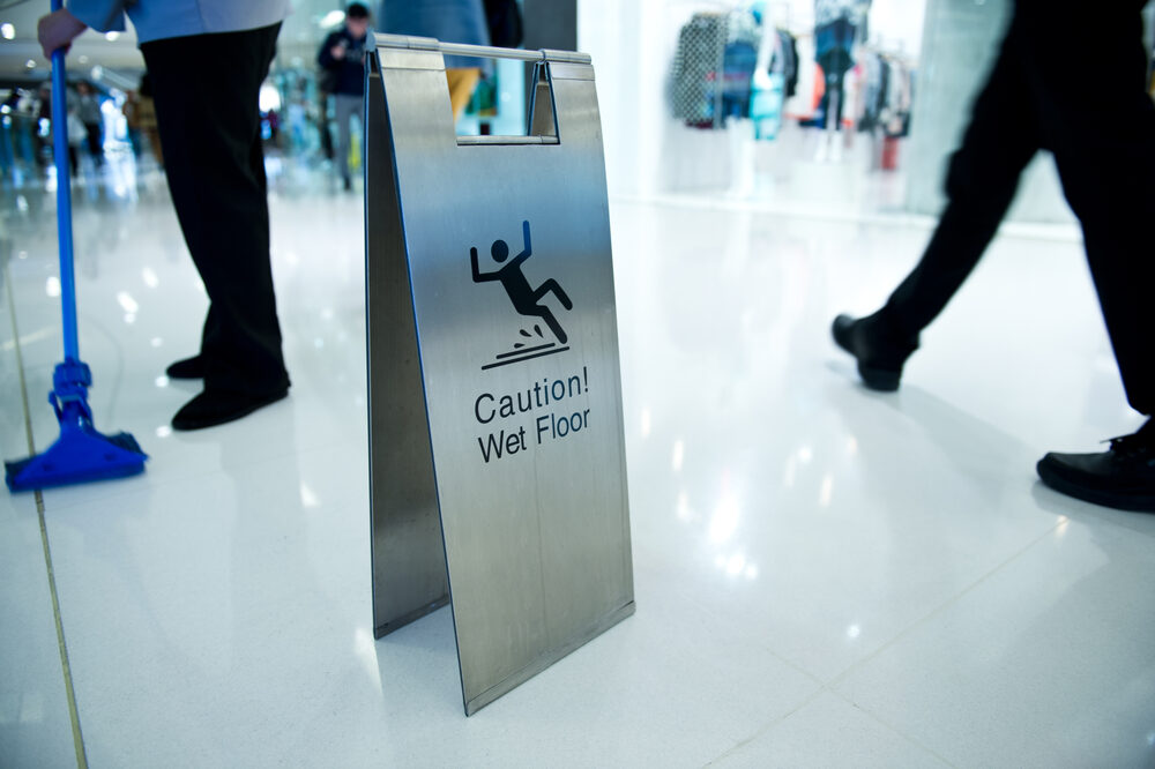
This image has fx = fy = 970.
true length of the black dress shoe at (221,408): 0.24 m
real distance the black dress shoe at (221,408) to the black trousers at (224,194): 0.43 m
